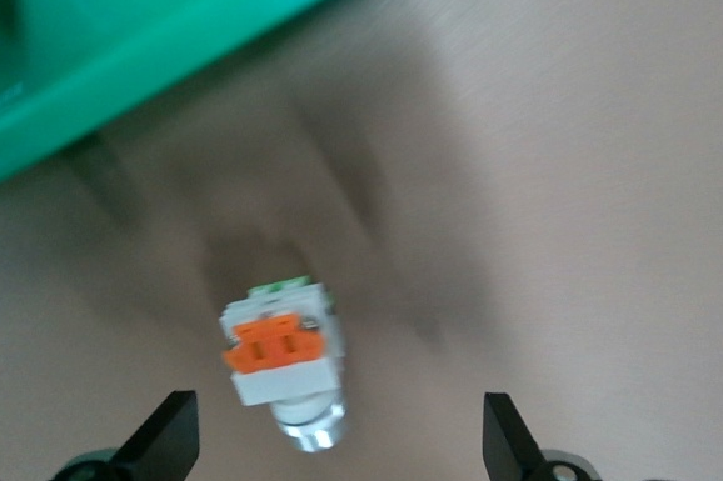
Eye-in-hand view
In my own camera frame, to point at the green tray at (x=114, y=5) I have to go up.
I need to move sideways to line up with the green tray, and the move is 72 mm left.
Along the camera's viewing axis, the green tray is 153 mm out.
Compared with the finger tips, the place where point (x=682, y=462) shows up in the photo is lower.
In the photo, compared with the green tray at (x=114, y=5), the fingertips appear lower.
